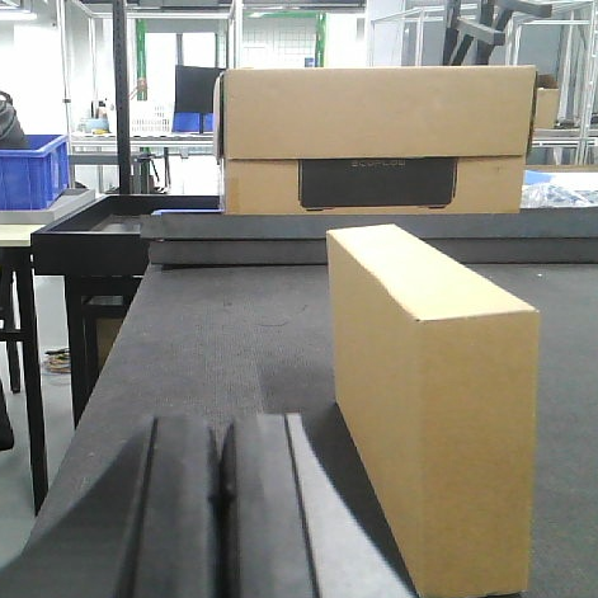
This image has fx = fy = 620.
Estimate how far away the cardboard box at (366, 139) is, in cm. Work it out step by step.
Real size: about 48.7 cm
Edges: (216, 139), (527, 139)
Size in the image = 527 - 216 = 311 px
Distance from the camera = focal length * real size / size in the image = 620 * 48.7 / 311 = 97.1 cm
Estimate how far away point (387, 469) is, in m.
0.36
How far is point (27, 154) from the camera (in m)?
1.73
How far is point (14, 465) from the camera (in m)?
1.85
